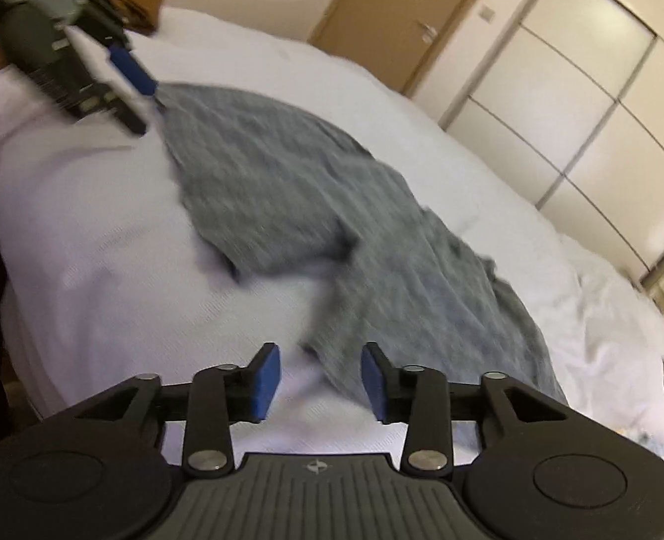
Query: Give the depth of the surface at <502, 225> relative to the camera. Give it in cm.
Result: 70 cm
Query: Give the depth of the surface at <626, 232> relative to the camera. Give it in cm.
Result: 209 cm
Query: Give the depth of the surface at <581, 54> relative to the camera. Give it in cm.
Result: 186 cm
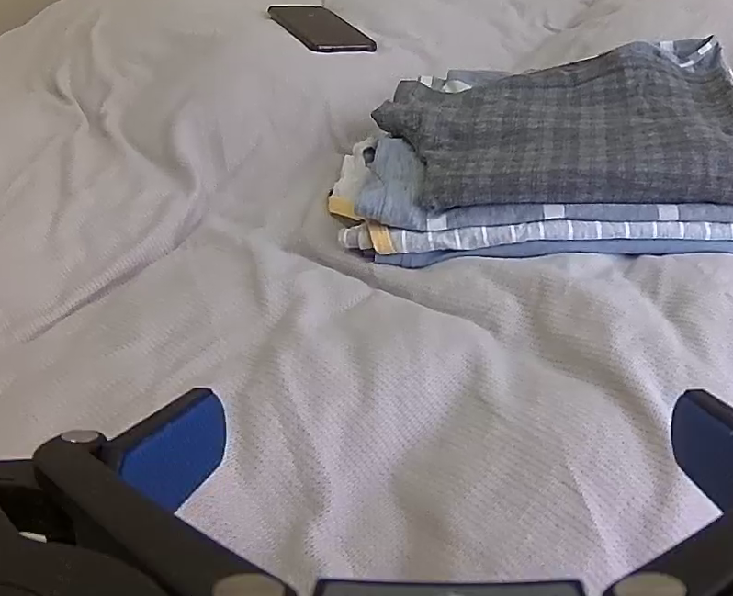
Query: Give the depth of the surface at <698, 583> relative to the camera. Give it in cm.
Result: 6 cm
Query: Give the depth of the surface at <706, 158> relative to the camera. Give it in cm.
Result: 43 cm
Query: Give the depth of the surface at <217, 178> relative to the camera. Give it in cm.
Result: 61 cm
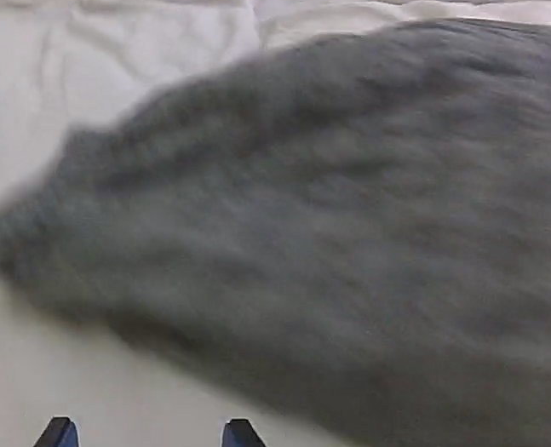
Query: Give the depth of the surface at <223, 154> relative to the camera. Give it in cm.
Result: 34 cm
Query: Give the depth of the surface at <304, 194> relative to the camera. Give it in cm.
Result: 30 cm
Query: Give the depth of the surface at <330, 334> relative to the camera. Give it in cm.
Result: 23 cm
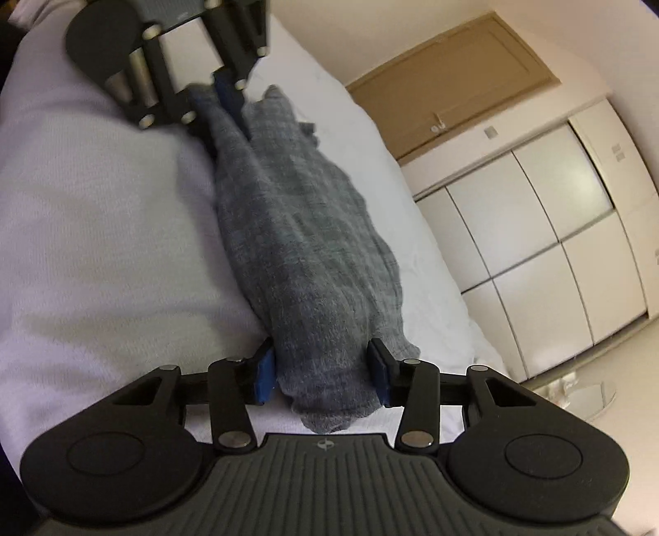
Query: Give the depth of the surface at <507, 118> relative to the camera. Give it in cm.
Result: 207 cm
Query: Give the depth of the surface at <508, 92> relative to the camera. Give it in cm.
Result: 200 cm
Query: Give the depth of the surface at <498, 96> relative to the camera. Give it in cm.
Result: 206 cm
